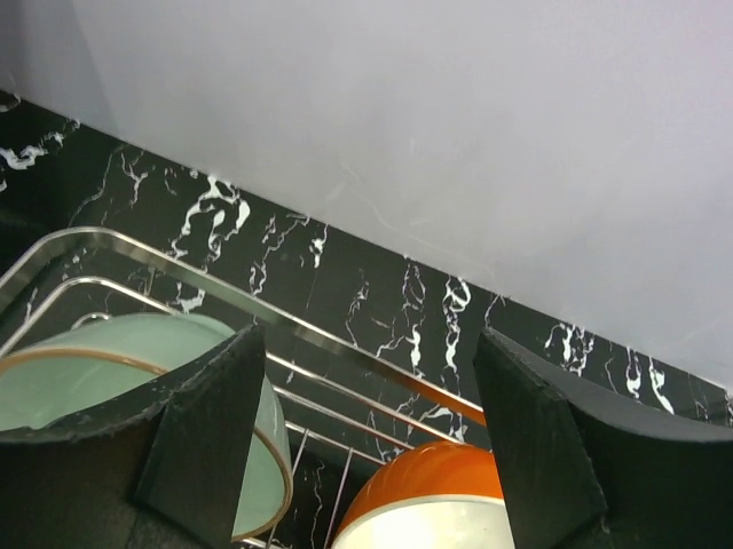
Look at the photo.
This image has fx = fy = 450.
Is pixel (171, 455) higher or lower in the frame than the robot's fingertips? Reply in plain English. In the frame, pixel (171, 455) appears lower than the robot's fingertips.
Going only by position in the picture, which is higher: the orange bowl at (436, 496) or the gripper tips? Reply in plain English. In the picture, the gripper tips appear higher than the orange bowl at (436, 496).
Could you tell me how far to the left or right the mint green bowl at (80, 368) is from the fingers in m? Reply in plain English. Measured sideways from the fingers, the position of the mint green bowl at (80, 368) is 0.110 meters to the left.
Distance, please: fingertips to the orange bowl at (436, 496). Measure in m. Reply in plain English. Distance from the claw tips to the orange bowl at (436, 496) is estimated at 0.086 meters.
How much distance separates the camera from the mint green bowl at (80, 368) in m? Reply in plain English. Seen from the camera, the mint green bowl at (80, 368) lies at a depth of 0.172 meters.
